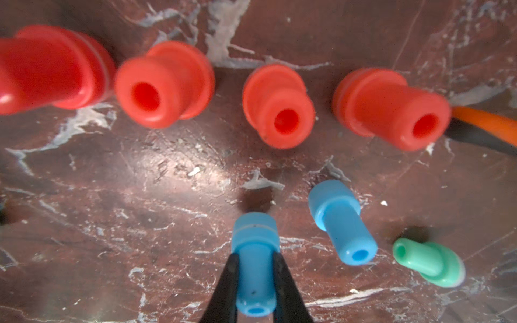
[request] Looking at the picture, what's the actual width of the green cap at pixel <429, 258>?
(a) 0.5 in
(b) 1.0 in
[reply] b
